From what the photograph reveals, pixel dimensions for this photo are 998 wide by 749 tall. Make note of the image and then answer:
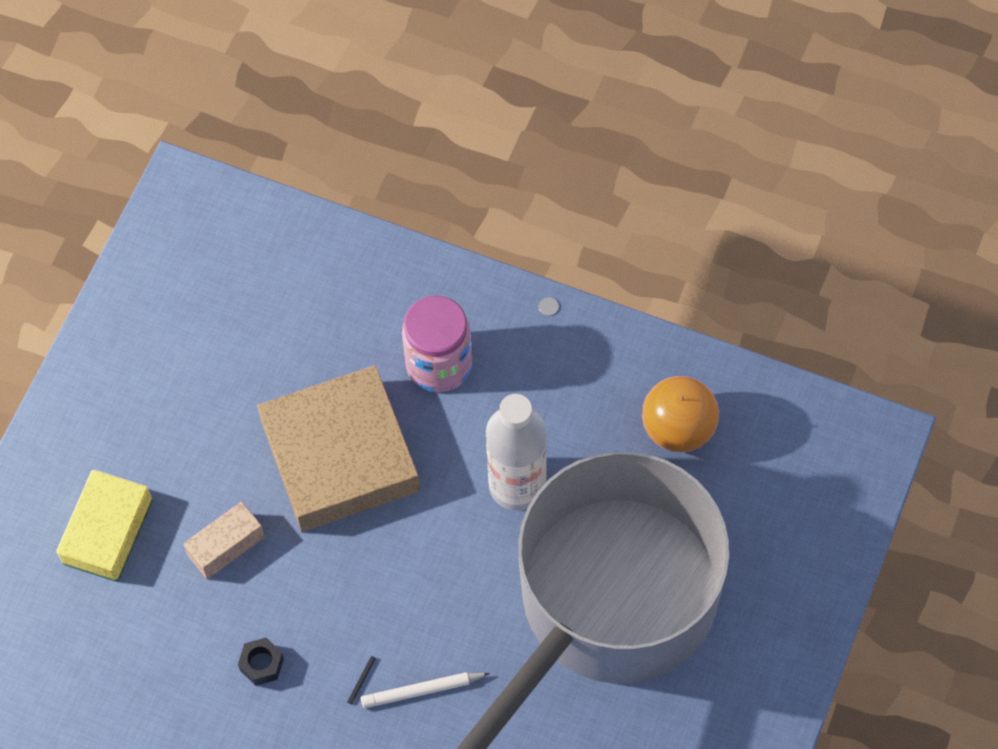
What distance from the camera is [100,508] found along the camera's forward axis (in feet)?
8.26

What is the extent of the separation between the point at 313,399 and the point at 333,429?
40 millimetres

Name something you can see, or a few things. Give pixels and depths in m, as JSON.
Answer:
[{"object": "box", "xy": [224, 540], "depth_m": 2.504}, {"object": "jar", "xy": [437, 344], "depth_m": 2.518}]

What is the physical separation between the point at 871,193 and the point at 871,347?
23.3 cm

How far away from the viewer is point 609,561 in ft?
8.27

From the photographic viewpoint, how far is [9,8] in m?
3.61

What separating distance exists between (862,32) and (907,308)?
0.43m

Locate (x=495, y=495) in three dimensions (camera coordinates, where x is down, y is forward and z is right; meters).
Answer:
(0.121, 2.539, -0.004)

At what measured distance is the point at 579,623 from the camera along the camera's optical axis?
2492mm

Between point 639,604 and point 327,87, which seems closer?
point 639,604

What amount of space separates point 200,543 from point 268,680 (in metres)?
0.15

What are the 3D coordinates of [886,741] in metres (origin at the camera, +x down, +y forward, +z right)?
(0.454, 3.135, 0.478)

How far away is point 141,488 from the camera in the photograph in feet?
8.29

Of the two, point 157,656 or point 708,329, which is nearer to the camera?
point 157,656

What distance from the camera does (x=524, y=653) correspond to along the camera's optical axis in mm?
2485

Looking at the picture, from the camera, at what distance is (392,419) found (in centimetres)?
254.6

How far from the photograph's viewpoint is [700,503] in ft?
8.06

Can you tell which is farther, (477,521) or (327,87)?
(327,87)
